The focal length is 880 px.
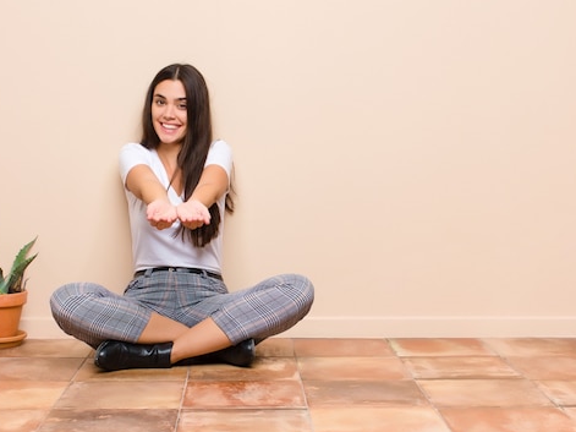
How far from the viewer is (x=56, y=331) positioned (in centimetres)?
306

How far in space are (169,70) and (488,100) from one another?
113cm

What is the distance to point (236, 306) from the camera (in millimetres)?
2673

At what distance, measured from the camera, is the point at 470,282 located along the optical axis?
10.4 feet

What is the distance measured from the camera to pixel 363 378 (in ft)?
8.38

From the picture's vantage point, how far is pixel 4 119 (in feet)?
9.84

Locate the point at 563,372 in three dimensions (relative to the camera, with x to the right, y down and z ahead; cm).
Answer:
(84, 48, 267)

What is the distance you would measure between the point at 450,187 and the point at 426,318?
1.56 ft

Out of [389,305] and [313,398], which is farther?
[389,305]

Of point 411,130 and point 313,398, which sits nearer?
point 313,398

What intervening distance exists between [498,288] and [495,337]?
18 centimetres

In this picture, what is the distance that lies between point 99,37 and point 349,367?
4.56 feet

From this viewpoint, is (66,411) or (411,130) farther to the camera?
(411,130)

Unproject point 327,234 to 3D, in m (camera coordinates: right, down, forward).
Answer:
(0.14, 0.06, 3.10)

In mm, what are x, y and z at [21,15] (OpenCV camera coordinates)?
(-906, -682, 2968)

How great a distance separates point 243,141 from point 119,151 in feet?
1.42

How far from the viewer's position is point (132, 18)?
298 cm

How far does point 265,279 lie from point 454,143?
2.78 ft

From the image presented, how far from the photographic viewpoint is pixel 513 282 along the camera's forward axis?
3173 mm

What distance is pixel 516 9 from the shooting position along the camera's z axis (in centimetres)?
308

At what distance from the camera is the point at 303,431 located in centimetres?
204
